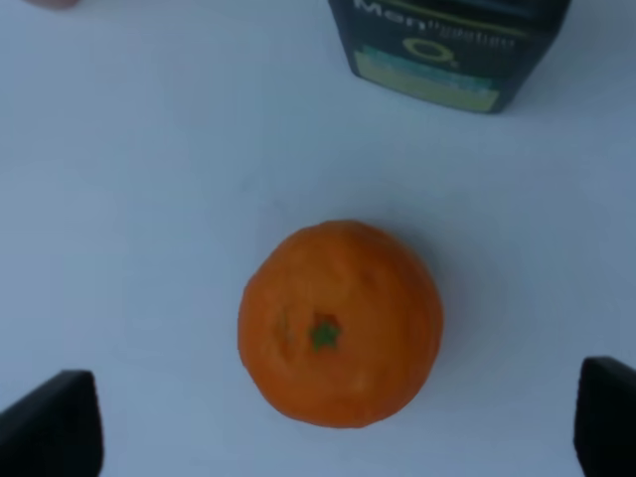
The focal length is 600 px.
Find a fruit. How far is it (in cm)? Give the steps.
Position in the image: (341, 320)
Opposite edges: (278, 410), (402, 244)
Size in pixels = √((402 - 278)² + (410 - 244)²) = 207 px
Physical size ≈ 6.9 cm
Depth = focal length × physical size / size in pixels = 600 × 6.9 / 207 = 20.0 cm
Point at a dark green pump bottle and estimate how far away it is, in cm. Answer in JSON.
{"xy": [455, 54], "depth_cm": 17.4}
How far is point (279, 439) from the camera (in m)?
0.248
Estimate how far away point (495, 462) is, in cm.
23.6
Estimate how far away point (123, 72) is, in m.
0.265
